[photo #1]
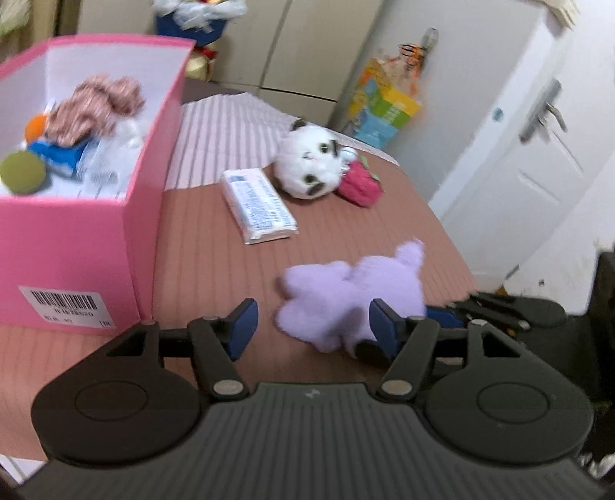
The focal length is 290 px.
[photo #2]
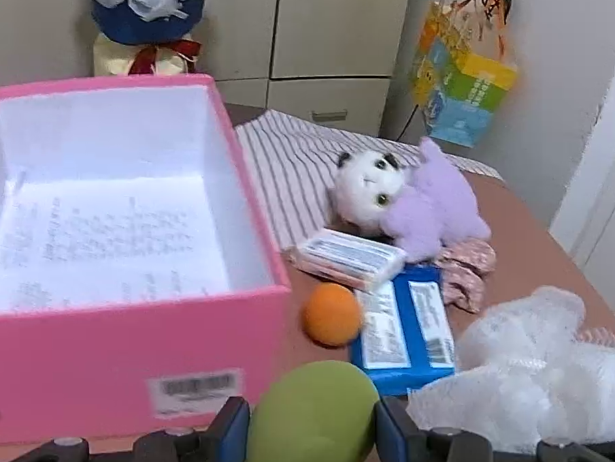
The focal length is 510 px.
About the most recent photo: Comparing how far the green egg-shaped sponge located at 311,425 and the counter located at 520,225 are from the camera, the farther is the counter.
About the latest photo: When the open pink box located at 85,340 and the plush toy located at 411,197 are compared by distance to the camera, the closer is the open pink box.
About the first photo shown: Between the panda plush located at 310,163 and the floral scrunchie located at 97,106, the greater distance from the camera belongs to the panda plush.
